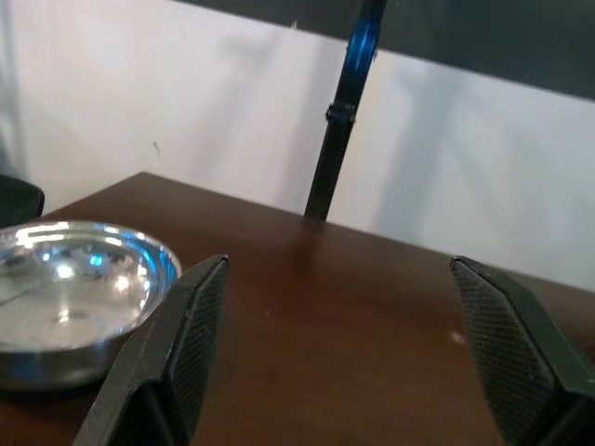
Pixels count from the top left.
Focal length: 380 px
Can you tell how far pixel 510,308 is from the camera?
=> About 0.080 m.
what is distance of pixel 146,388 to the camera
=> About 0.064 m.
Check which of pixel 103,255 and pixel 7,136 is farther from the camera.
=> Pixel 7,136.
Now find how far pixel 103,255 is from pixel 510,308.
=> About 0.348 m.
what depth is pixel 7,295 at
=> About 0.305 m.
Which is farther out, pixel 134,343 or pixel 269,37?
=> Pixel 269,37.
